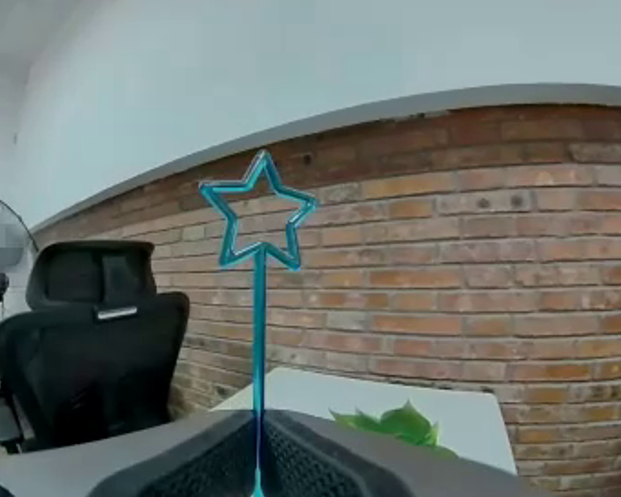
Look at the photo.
| Euclidean point <478, 344>–point <352, 33> (cm) | 82.3 |
| the plant @ <394, 423> camera range (cm) | 29.9 |
| nearer to lens (point <325, 344> / point <478, 344>) | point <478, 344> |
| point <90, 79> camera depth (cm) | 107.1 |
| depth to point <352, 33> (cm) | 62.0 |
| d_depth(point <468, 177>, point <35, 288>) (cm) | 23.5 |
| real distance point <325, 344> to the plant @ <394, 423> (cm) | 48.2 |
| point <179, 263> depth (from camera) (cm) | 98.4 |
